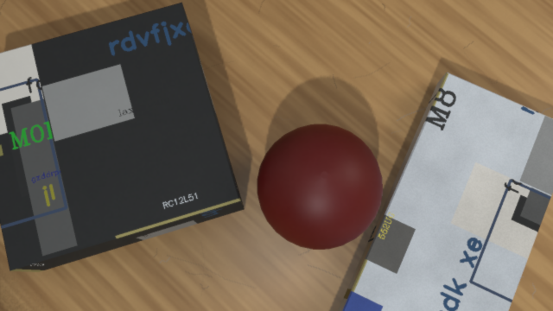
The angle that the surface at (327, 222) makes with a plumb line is 50°.
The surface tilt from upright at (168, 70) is 90°.
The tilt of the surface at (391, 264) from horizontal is 0°.
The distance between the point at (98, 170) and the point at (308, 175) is 11.3 centimeters.
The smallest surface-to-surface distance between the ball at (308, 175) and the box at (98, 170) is 0.9 centimeters.
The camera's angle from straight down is 13°.
